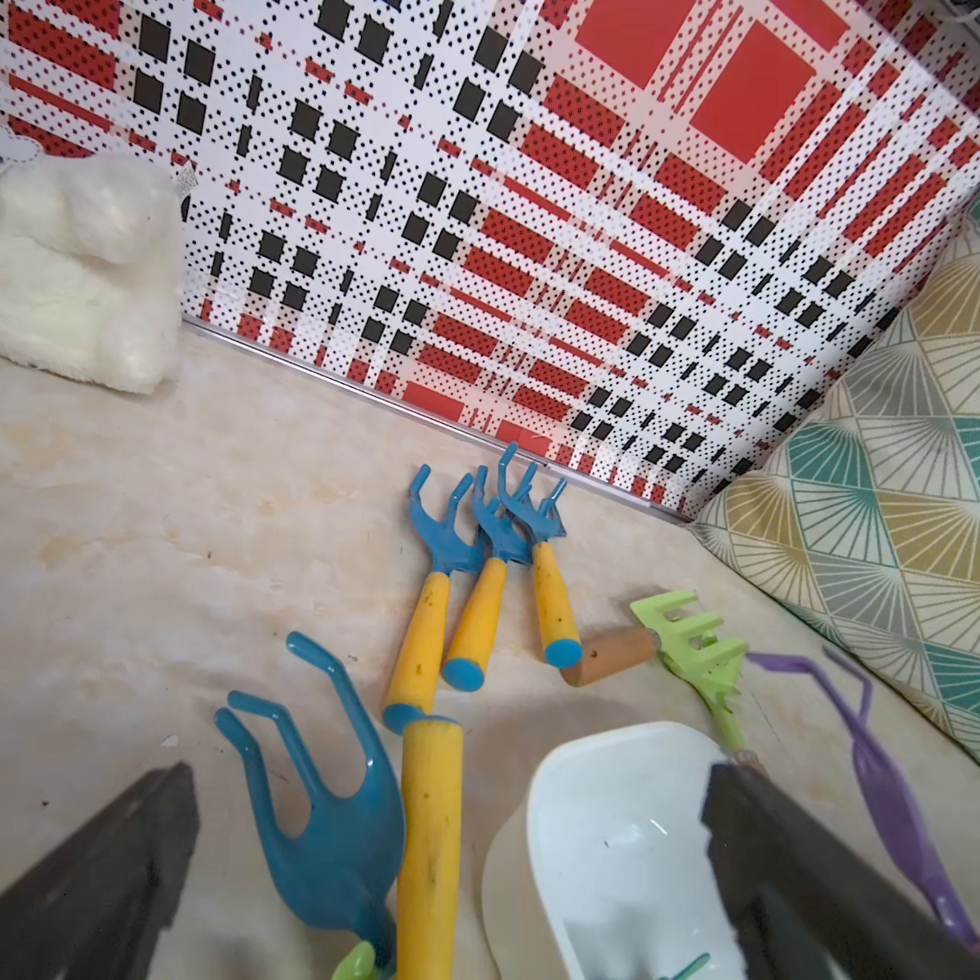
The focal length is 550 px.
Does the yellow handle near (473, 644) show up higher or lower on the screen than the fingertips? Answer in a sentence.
The yellow handle near (473, 644) is higher in the picture.

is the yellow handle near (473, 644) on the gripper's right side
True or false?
true

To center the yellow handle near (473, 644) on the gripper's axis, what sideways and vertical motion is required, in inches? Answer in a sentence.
The gripper should go 0.7 inches to the right and 5.6 inches down.

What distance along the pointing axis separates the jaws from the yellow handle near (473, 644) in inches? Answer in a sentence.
It's 7.6 inches.

